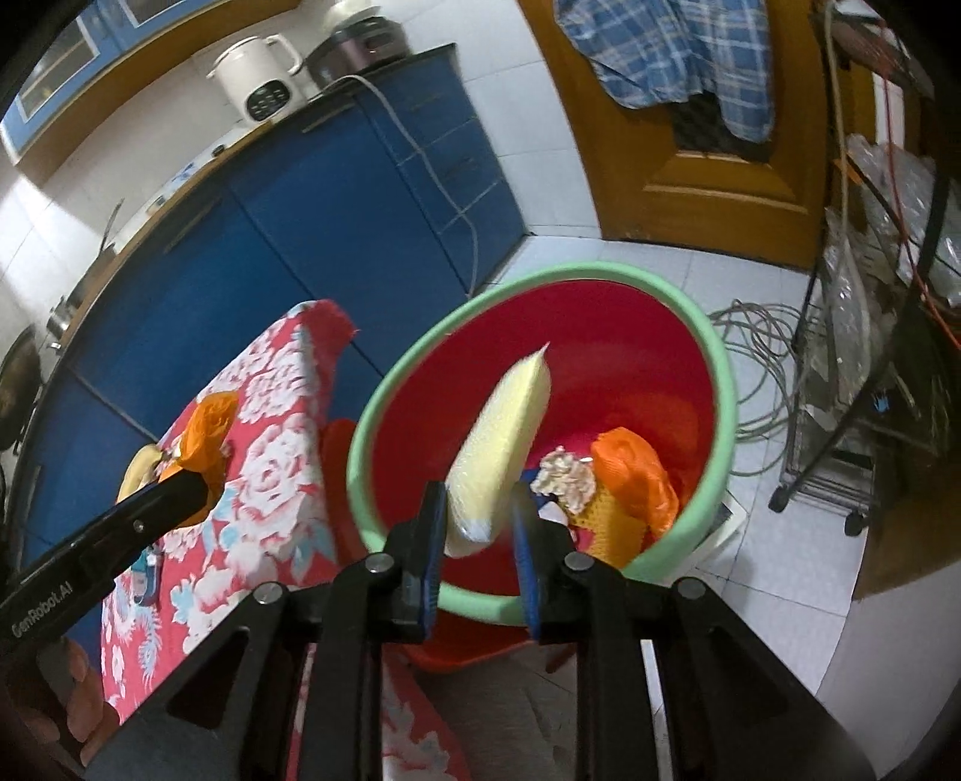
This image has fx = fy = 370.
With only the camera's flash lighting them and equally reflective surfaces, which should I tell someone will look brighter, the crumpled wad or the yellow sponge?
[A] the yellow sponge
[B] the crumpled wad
A
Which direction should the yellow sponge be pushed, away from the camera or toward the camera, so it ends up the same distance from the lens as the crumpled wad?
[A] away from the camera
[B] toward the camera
A
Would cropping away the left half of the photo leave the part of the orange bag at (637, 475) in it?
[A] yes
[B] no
A
